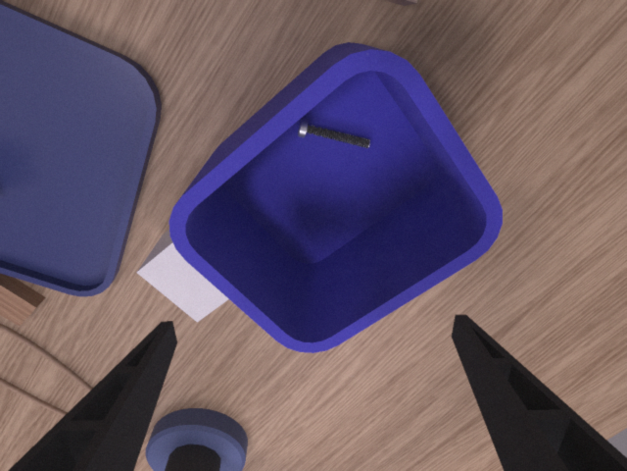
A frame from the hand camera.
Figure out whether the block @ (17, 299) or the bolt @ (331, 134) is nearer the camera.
the bolt
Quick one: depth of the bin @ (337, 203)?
266 millimetres
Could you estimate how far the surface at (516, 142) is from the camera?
253 millimetres
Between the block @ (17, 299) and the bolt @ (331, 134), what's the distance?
251 millimetres
